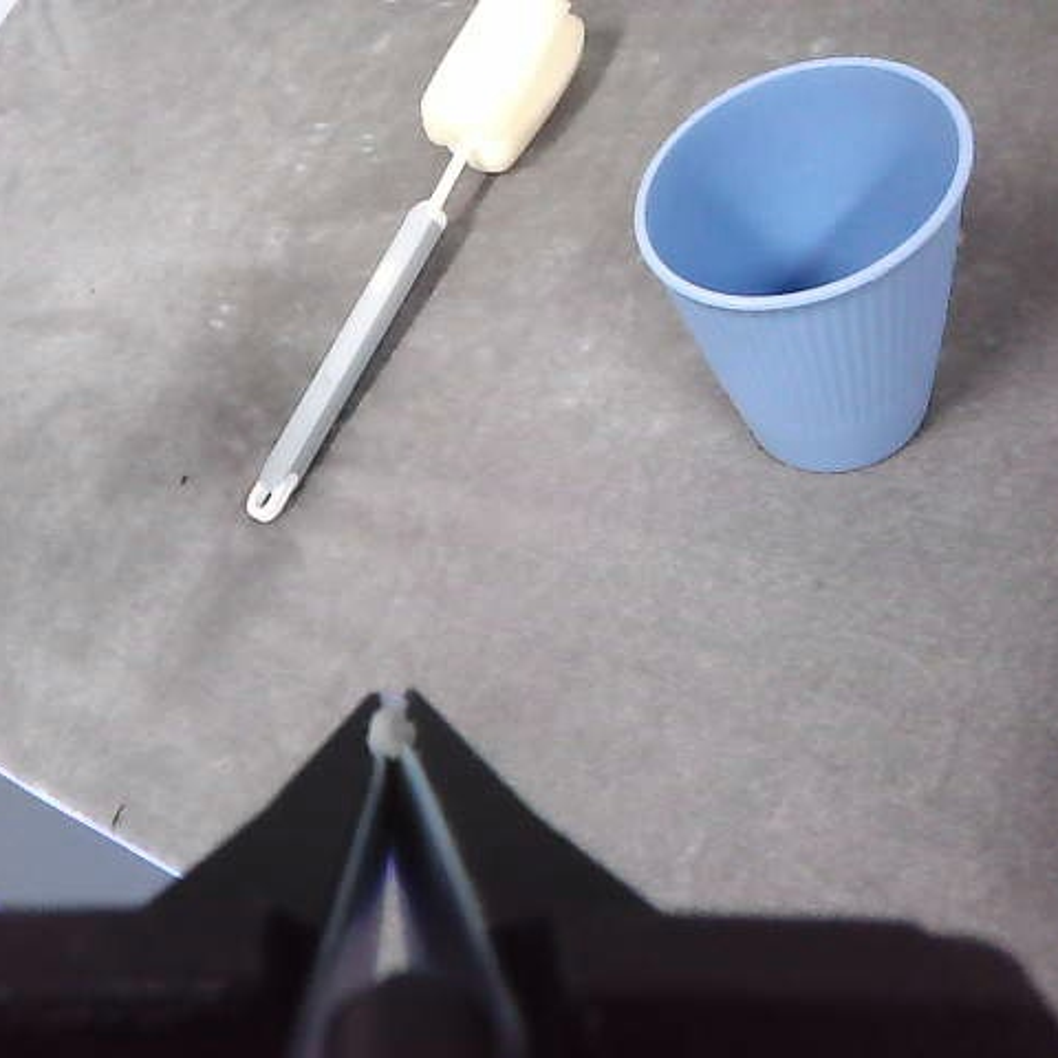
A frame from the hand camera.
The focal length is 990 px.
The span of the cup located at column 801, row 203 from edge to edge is 3.2 inches.
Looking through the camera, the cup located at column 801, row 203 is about 12.2 inches away.
